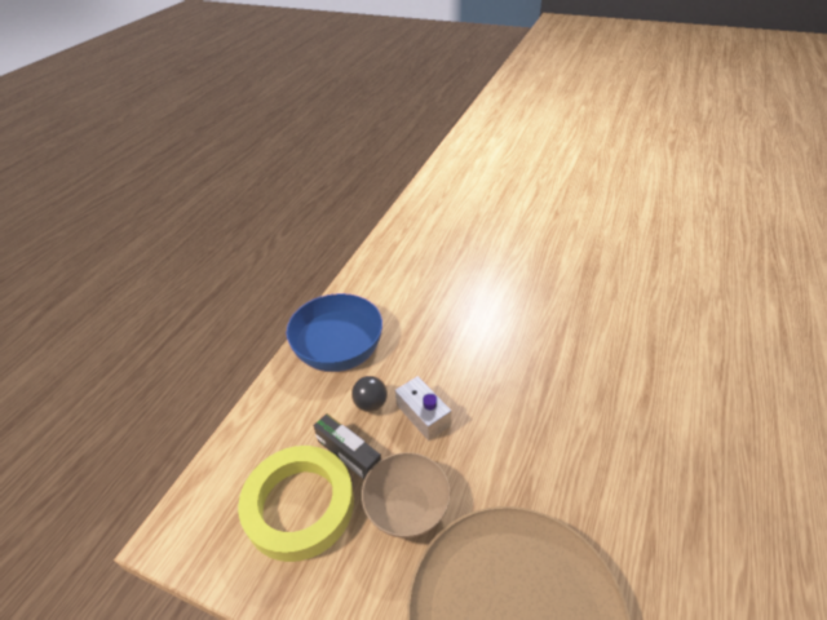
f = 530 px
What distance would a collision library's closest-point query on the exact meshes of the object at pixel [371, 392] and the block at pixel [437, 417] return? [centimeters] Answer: 0.9 cm.
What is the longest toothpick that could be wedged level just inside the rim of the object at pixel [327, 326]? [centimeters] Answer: 12.3 cm.
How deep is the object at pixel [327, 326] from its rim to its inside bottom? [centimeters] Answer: 2.6 cm.
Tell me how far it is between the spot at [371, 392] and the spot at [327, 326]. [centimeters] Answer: 16.4 cm.
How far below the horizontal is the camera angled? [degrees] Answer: 44 deg.
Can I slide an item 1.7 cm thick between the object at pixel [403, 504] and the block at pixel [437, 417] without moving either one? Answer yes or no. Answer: Yes.
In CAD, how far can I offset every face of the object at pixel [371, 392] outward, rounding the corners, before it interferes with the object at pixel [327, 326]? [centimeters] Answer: 3.4 cm.
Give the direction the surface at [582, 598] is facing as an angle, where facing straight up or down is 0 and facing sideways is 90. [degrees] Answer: 0 deg.
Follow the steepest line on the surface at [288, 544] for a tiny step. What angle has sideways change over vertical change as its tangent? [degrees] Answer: 88 deg.
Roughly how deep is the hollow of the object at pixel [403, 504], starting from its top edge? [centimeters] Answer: 2.6 cm.
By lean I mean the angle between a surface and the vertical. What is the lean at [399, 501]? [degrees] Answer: 90 deg.
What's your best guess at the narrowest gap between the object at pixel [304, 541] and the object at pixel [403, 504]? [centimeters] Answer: 1.2 cm.
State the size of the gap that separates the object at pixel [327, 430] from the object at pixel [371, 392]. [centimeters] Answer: 3.4 cm.
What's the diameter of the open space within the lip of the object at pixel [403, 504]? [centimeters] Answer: 8.6 cm.
